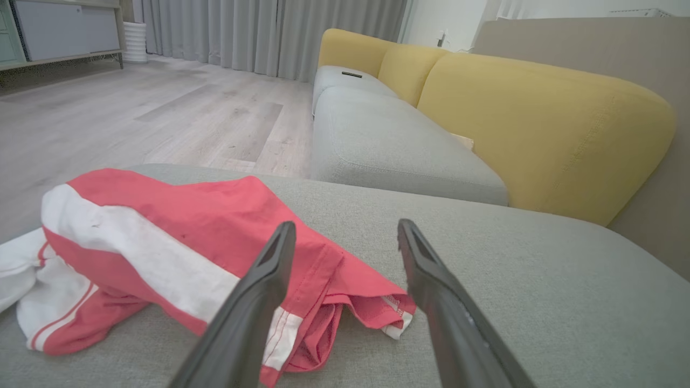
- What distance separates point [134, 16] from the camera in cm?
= 255.9
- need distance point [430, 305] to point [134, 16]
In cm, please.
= 384.0
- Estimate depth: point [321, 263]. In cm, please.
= 21.8
